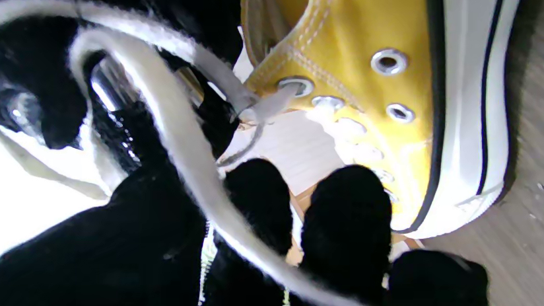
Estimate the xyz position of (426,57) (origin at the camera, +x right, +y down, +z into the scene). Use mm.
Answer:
(40, -24, 101)

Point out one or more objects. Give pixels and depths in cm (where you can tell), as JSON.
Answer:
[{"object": "lace", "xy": [191, 176]}, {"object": "sneaker", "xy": [350, 24], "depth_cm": 9.4}]

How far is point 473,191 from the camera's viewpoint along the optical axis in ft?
0.50

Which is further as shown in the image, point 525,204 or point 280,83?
point 525,204

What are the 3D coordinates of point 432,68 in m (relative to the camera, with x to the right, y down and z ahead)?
(0.042, -0.022, 0.104)

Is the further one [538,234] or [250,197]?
[538,234]

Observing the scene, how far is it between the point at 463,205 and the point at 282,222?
0.10 metres

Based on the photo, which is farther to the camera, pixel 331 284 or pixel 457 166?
pixel 457 166

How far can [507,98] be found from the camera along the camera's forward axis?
0.439 ft

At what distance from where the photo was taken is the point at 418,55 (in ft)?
0.33

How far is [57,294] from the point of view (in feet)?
0.18

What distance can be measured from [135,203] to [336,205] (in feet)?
0.16

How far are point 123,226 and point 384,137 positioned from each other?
0.09 meters

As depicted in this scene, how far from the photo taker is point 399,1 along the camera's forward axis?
89 mm

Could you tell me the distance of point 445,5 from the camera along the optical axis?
0.295 feet

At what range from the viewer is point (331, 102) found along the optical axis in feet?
0.39

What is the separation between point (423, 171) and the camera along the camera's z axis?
13.9cm
